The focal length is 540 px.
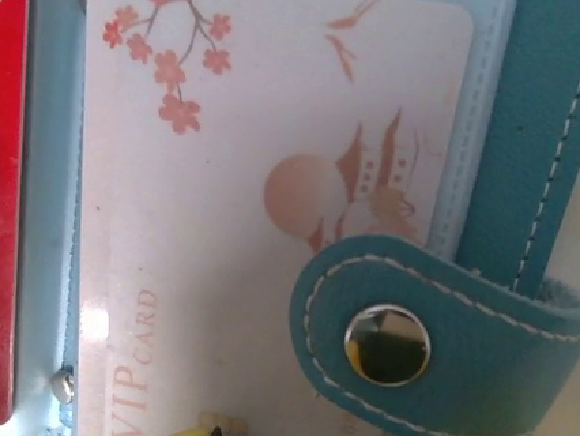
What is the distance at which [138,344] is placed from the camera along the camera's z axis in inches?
3.56

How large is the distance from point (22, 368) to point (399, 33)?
0.287 feet

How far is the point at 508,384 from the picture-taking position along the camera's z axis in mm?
62

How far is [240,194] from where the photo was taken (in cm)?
8.1

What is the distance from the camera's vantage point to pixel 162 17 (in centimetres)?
7.8

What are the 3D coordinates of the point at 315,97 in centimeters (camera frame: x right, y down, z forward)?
(0.4, -1.7, 7.5)

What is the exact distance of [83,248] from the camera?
89 millimetres

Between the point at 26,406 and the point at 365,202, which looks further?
the point at 26,406

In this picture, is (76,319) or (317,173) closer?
(317,173)

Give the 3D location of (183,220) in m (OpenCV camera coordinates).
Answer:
(-0.016, 0.000, 0.084)

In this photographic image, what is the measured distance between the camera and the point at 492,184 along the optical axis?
7.6 centimetres

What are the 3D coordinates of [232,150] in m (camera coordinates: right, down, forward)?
(-0.008, -0.010, 0.079)

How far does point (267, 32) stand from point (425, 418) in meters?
0.055

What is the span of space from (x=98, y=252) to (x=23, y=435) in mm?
45

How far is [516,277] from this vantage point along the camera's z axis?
78mm

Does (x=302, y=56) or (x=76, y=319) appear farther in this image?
(x=76, y=319)

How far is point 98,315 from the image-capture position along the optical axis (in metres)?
0.091

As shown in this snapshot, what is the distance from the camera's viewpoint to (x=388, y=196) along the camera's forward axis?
76mm

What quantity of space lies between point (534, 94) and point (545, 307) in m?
0.030

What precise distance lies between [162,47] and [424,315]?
52 mm

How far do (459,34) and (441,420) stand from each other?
5.0 centimetres
